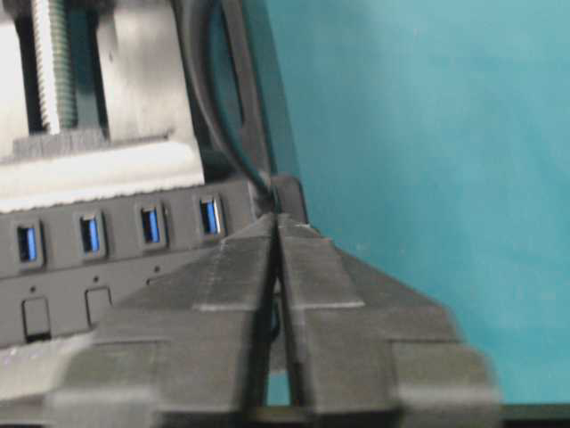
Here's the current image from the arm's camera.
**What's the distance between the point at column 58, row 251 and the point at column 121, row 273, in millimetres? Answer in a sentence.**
The real-world distance between the point at column 58, row 251 and the point at column 121, row 273 is approximately 23 mm.

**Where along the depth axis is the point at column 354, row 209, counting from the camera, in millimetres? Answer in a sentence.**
The point at column 354, row 209 has a depth from the camera of 269 mm.

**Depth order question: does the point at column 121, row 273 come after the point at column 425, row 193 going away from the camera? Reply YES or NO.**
NO.

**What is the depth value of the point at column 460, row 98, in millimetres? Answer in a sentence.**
Seen from the camera, the point at column 460, row 98 lies at a depth of 286 mm.

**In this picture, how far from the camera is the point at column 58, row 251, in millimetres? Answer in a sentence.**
In this image, the depth of the point at column 58, row 251 is roughly 198 mm.

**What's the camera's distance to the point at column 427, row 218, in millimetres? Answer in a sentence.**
The range from the camera to the point at column 427, row 218 is 272 mm.

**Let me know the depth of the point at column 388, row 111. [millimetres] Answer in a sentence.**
The point at column 388, row 111 has a depth from the camera of 281 mm.

